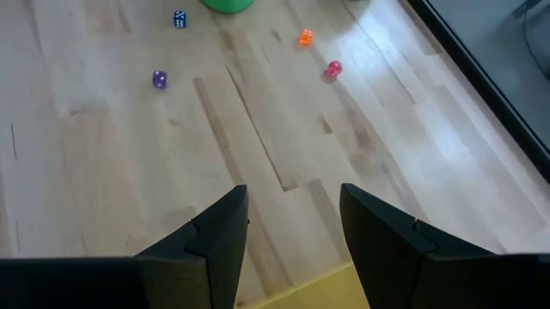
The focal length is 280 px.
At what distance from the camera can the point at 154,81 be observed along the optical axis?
29.1 cm

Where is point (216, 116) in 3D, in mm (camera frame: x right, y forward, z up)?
(-61, 302, 39)

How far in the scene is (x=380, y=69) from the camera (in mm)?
397

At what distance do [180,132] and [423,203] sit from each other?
28.0 cm

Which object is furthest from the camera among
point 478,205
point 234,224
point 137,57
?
point 478,205

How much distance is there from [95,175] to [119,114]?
0.07 m

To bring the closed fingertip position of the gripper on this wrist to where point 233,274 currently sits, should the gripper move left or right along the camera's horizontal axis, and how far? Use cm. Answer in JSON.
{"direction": "left", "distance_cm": 2.2}

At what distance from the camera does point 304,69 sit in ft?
1.18

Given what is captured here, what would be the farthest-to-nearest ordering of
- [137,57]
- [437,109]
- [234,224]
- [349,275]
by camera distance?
1. [437,109]
2. [137,57]
3. [349,275]
4. [234,224]

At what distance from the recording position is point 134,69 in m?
0.30

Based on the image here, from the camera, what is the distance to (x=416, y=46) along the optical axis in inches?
17.28

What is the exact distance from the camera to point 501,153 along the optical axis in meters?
0.39

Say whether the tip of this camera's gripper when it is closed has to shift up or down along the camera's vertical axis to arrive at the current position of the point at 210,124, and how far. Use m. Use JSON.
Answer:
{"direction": "up", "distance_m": 0.048}

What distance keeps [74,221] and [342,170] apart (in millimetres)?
257

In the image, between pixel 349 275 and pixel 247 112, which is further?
pixel 247 112

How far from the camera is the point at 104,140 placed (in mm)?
262

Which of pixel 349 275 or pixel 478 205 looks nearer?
pixel 349 275

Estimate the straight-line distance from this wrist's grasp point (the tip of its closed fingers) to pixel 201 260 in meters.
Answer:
0.06

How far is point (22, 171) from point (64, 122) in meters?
0.05

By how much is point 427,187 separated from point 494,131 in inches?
6.69

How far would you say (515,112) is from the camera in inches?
15.98

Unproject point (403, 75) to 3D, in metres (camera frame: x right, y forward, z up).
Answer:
(0.187, 0.403, 0.112)

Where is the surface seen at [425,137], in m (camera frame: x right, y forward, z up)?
(0.198, 0.363, 0.019)

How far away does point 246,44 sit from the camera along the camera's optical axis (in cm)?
35.4

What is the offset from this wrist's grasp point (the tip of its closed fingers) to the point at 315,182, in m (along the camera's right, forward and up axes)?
(0.034, 0.188, -0.013)

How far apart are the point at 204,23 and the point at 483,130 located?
411 mm
